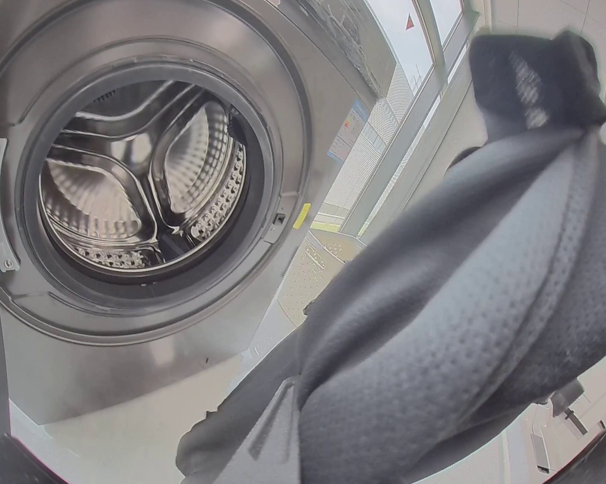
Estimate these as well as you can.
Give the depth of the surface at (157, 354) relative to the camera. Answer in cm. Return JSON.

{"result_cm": 32.6}

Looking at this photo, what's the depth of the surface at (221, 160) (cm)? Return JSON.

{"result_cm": 54.1}

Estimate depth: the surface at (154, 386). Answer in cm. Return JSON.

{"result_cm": 36.7}

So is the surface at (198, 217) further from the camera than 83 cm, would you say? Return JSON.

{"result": false}

